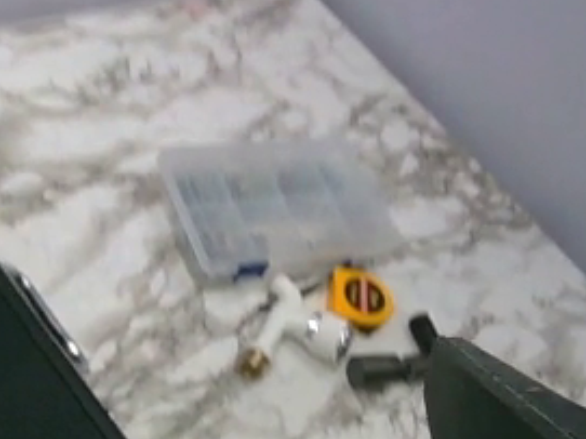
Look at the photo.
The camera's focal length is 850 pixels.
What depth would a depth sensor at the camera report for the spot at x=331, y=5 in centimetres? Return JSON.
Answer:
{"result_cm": 112.1}
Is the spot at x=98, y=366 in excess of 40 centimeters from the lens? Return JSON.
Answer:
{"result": true}
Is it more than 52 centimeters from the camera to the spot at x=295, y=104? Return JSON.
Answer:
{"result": true}
